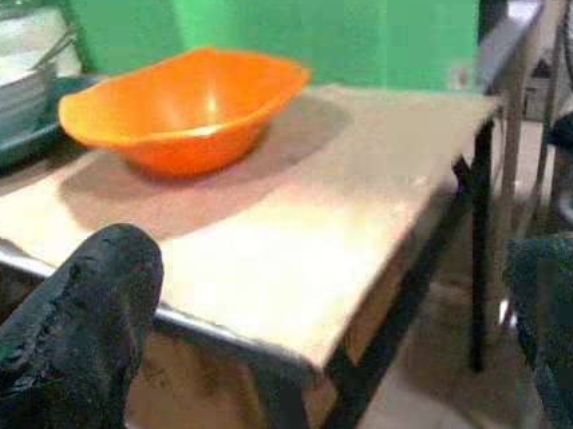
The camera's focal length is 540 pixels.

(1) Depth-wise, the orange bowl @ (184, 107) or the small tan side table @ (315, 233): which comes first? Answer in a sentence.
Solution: Comparing the orange bowl @ (184, 107) with the small tan side table @ (315, 233), the nearer to the camera is the small tan side table.
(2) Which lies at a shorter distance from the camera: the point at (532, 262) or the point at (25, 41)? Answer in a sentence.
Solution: For the point at (532, 262) versus the point at (25, 41), closer to the camera is the point at (532, 262).
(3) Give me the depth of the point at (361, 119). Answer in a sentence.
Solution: The point at (361, 119) appears at a camera distance of 18.9 inches.
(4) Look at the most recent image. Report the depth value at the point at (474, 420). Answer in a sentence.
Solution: The estimated depth of the point at (474, 420) from the camera is 35.1 inches.
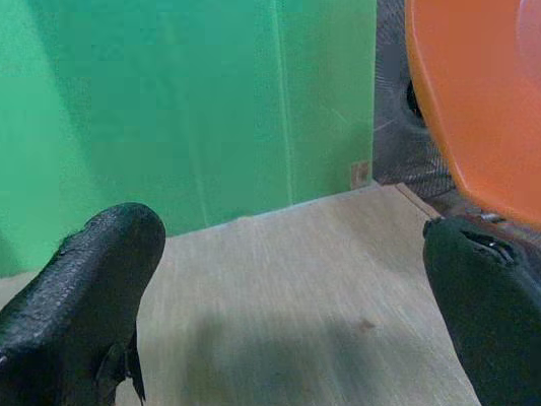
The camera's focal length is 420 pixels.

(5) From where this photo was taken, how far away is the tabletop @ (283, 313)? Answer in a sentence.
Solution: In camera coordinates, the tabletop @ (283, 313) has a depth of 11.3 inches.
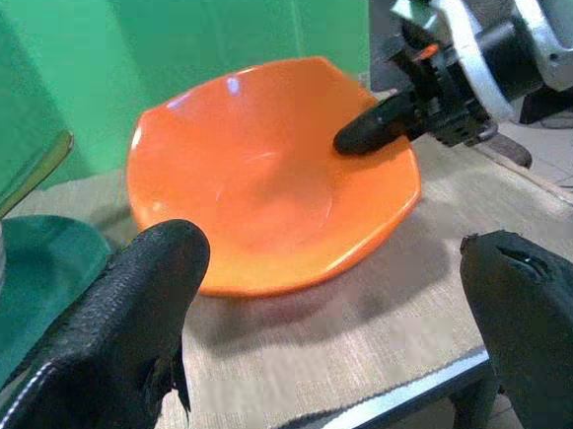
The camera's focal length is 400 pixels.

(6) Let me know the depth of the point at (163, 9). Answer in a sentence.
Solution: The point at (163, 9) is at a depth of 15.2 inches.
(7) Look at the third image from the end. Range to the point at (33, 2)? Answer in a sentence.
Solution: The z-distance from the camera to the point at (33, 2) is 25.6 inches.
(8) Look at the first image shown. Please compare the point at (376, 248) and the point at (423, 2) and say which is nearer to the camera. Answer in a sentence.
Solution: The nearer to the camera, of the point at (376, 248) and the point at (423, 2), is the point at (376, 248).
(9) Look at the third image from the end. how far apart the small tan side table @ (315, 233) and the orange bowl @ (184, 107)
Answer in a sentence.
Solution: The distance of the small tan side table @ (315, 233) from the orange bowl @ (184, 107) is about 8.7 inches.
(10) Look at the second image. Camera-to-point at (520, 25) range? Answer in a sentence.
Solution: Along the camera's viewing axis, the point at (520, 25) is 9.0 inches out.
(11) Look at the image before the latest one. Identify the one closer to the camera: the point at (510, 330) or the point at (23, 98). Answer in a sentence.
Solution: Looking at the point at (510, 330) and the point at (23, 98), the camera sits closer to the point at (510, 330).
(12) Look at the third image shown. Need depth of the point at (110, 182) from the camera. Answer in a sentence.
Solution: The point at (110, 182) sits 16.8 inches from the camera.
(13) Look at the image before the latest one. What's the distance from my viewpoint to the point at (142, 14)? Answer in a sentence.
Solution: The range from the camera to the point at (142, 14) is 11.4 inches.
